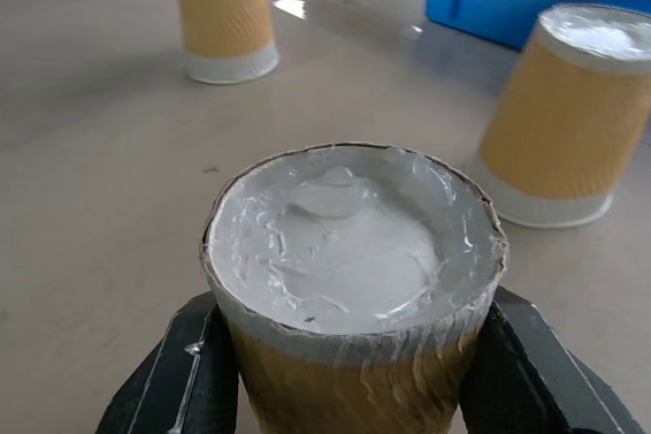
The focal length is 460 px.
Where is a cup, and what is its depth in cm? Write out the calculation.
Pixel: (354, 258)
Edge pixels: (209, 284), (465, 372)
Apparent span = √((465 - 209)² + (372 - 284)²) = 271 px
Real span ≈ 4.6 cm
Distance from the camera = focal length · real span / apparent span = 460 · 4.6 / 271 = 7.8 cm
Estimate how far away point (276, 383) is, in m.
0.074
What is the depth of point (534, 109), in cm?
20.0
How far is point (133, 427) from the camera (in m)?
0.061
